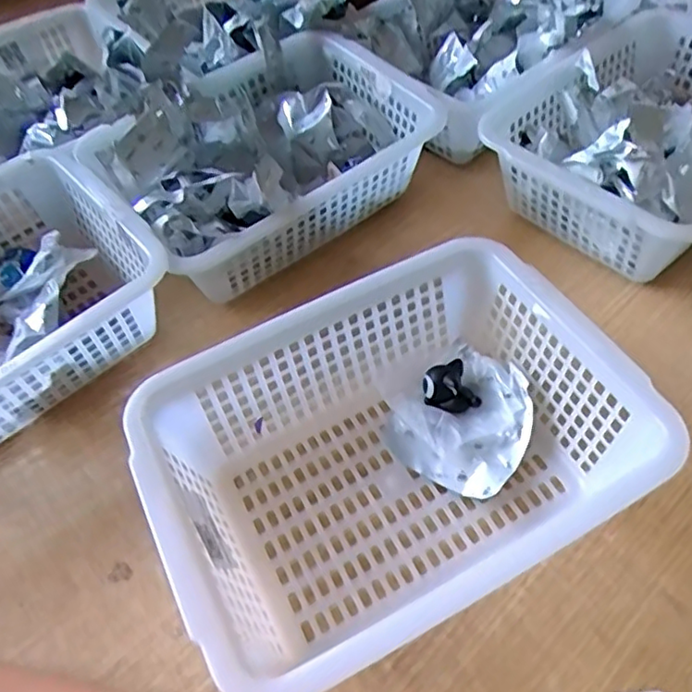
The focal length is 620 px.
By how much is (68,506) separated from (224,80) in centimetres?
39.8

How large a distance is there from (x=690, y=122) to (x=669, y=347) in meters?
0.156

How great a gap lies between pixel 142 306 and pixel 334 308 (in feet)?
0.458

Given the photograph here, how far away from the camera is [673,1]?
1.991 ft

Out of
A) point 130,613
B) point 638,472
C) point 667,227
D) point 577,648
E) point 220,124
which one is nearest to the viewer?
point 638,472

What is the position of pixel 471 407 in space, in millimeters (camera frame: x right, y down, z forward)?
(85, 41, 421)

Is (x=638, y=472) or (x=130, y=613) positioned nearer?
(x=638, y=472)

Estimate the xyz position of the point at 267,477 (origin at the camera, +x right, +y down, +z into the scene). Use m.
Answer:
(-0.052, 0.088, 0.415)

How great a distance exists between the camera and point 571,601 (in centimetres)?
35.7

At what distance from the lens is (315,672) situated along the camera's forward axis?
268 mm

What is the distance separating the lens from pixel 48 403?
0.459 m

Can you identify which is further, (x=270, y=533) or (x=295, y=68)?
(x=295, y=68)

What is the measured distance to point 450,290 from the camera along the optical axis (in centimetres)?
43.0

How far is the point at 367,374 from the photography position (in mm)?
440

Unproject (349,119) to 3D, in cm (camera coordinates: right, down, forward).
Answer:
(0.3, -20.3, 56.0)

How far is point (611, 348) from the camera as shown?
0.355 meters

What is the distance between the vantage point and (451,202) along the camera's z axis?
60.0cm

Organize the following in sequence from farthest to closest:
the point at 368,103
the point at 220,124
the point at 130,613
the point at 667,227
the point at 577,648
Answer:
the point at 368,103
the point at 220,124
the point at 667,227
the point at 130,613
the point at 577,648

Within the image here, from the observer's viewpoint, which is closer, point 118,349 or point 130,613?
point 130,613

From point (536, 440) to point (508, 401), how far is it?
1.23 inches

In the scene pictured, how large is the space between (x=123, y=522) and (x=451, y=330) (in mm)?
260

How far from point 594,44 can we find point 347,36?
0.227 meters

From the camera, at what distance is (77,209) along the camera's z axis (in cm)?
50.8
